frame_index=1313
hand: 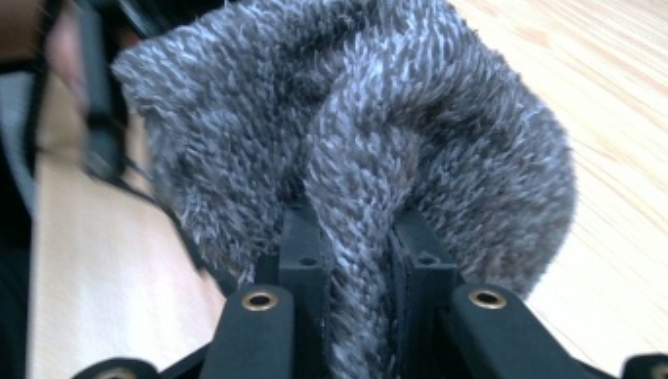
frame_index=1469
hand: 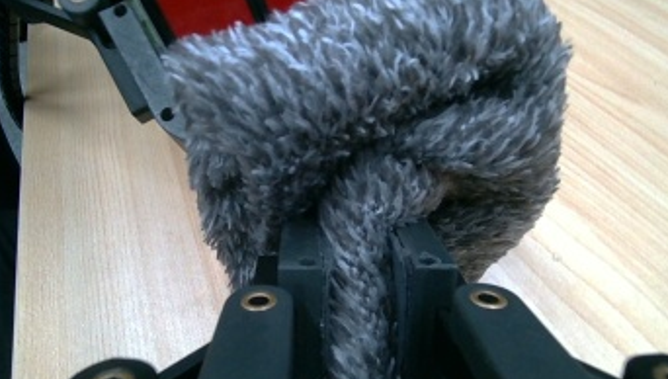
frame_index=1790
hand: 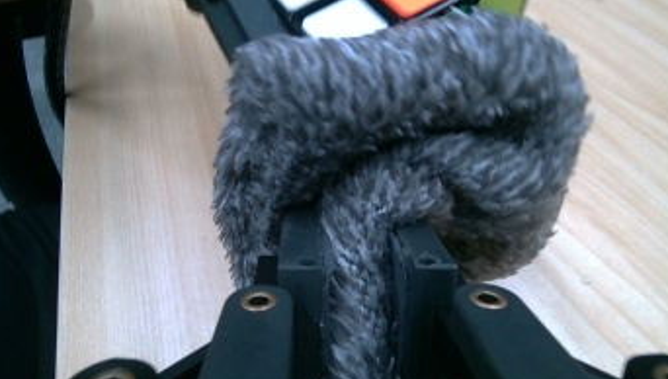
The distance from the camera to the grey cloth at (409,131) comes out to 9 cm.
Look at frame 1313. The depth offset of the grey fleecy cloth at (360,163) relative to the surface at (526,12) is -34 cm.
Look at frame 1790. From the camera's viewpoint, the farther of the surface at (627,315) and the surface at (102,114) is the surface at (102,114).
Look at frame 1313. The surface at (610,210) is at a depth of 26 cm.
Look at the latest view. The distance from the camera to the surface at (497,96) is 9 cm.
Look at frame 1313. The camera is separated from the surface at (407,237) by 8 cm.
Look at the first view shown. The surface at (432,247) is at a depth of 8 cm.
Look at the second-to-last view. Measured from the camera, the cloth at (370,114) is 8 cm away.
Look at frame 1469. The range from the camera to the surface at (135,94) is 10 cm.
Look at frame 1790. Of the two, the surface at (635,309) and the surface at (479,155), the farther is the surface at (635,309).
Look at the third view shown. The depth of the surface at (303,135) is 8 cm.
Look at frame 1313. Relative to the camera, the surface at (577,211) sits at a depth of 26 cm.
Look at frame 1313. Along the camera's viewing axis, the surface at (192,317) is 21 cm out.
